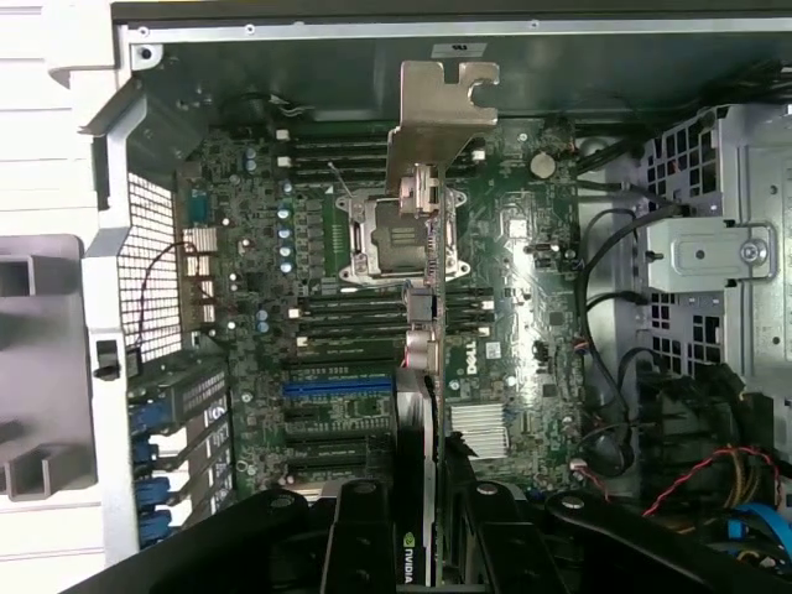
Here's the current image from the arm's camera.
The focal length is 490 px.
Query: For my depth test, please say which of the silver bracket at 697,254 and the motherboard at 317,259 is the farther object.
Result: motherboard
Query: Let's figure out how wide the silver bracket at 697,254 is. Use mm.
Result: 47
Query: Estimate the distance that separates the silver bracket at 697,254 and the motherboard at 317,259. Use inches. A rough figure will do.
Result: 10
